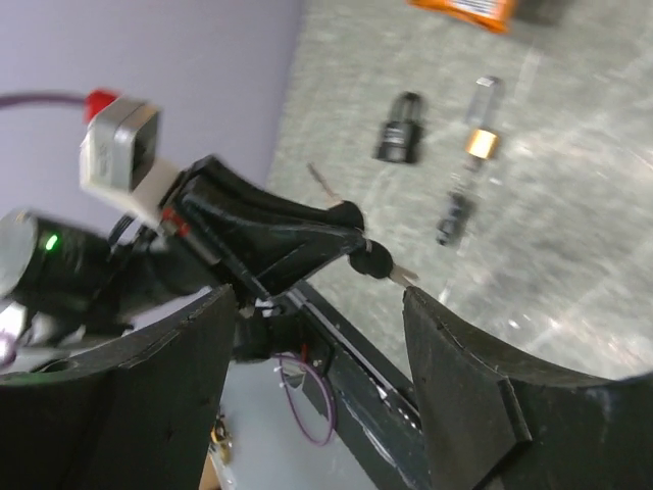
The range from the camera to the surface at (575, 97) is 345 millimeters.
The 3D distance between the surface at (261, 455) and the surface at (509, 473) comes to 857 millimeters.
In the comparison between the surface at (357, 342) and the surface at (49, 344), the closer to the camera is the surface at (49, 344).
Between the surface at (509, 473) and the surface at (33, 165), the one that comes first in depth is the surface at (509, 473).
